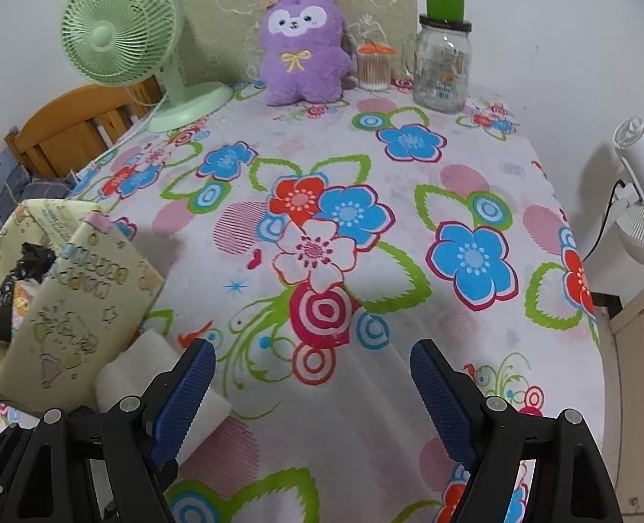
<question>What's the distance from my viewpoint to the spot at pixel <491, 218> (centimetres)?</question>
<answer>24.0 centimetres.</answer>
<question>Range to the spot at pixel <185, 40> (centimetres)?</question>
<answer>43.5 centimetres.</answer>
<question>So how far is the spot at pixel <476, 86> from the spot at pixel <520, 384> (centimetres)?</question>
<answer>51.4 centimetres.</answer>
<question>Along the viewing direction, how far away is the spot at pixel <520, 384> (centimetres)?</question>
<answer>15.5 centimetres.</answer>
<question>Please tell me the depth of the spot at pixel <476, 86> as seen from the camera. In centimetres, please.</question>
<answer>42.7 centimetres.</answer>
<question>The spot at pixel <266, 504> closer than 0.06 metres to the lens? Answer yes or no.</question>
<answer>No.</answer>
